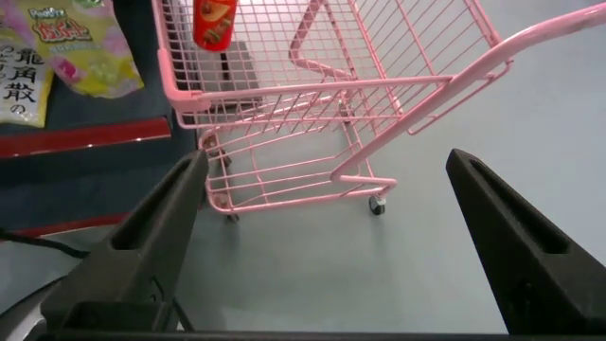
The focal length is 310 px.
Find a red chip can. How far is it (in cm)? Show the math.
Position in the image: (215, 22)
Edges: (193, 26), (233, 26)
Span in the image = 233 - 193 = 40 px
True span: about 6.3 cm
Distance from the camera = focal length * true span / span in the image = 310 * 6.3 / 40 = 48.8 cm
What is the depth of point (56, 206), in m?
0.875
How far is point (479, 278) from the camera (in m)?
1.110
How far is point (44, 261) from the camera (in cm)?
89.9
